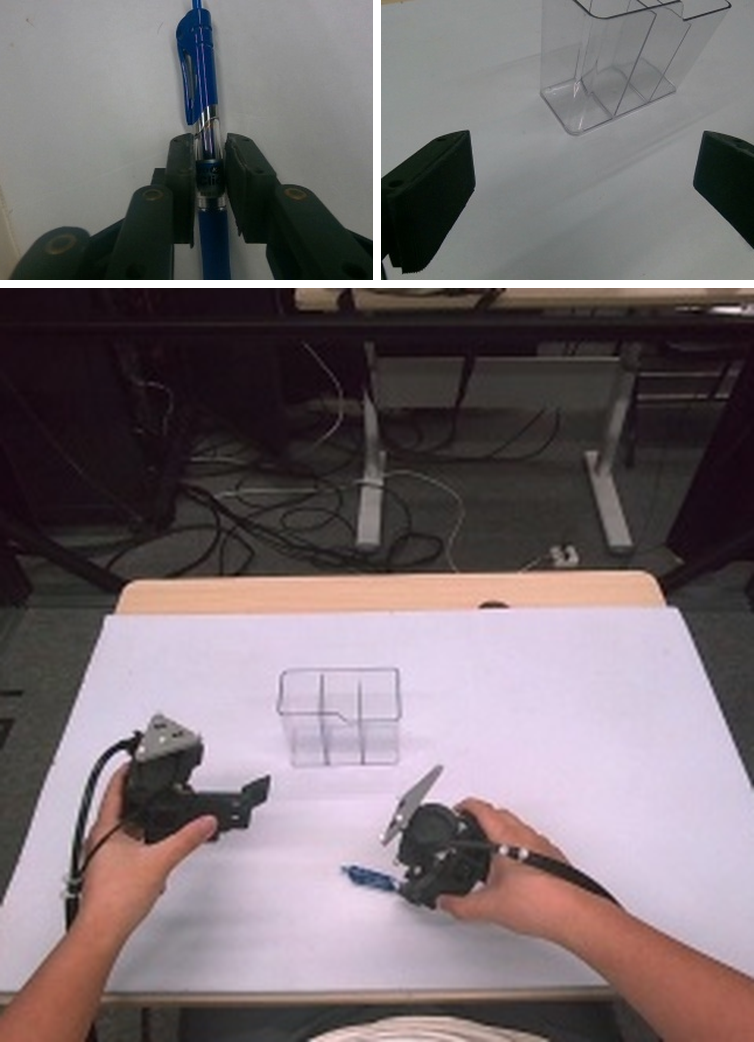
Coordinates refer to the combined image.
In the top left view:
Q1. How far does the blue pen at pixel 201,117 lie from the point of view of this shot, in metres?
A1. 0.090m

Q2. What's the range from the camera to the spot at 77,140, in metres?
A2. 0.116m

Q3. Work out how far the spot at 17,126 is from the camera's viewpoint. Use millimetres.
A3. 119mm

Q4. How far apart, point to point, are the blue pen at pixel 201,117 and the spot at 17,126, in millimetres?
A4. 90mm

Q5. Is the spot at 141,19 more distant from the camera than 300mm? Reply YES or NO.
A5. NO

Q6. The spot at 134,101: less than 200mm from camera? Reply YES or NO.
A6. YES

